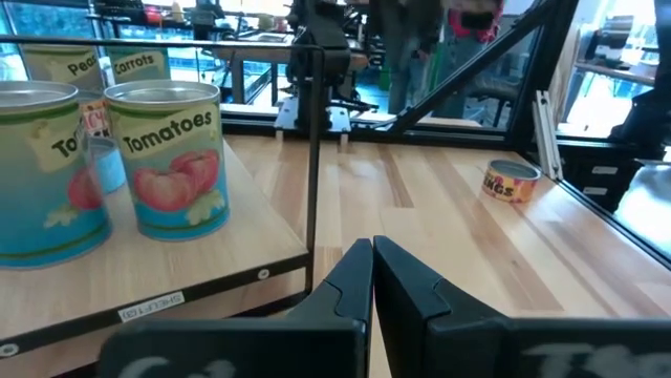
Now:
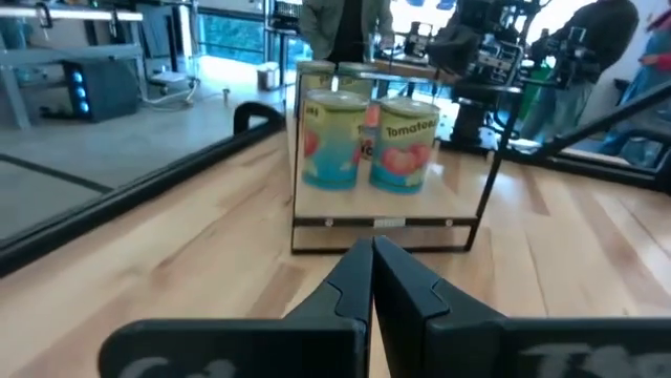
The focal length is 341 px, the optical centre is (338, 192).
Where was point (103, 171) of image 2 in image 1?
out of view
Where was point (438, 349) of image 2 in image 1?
on the gripper
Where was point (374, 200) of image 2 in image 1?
[134, 266]
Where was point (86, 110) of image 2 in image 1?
out of view
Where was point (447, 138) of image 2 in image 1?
[291, 125]
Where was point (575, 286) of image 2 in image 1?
hidden
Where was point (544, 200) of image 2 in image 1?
[406, 186]
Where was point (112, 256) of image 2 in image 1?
out of view
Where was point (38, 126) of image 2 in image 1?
out of view
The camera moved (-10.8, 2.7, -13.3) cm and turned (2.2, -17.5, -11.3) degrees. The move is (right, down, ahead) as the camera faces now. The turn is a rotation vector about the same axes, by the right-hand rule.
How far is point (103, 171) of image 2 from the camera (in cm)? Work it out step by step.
Match in image 1: out of view, so can't triangulate
Depth by eye ≈ 209.0 cm
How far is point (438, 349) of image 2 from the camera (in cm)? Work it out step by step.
Match in image 1: it moves with the camera, so can't triangulate
Depth by eye ≈ 5.3 cm
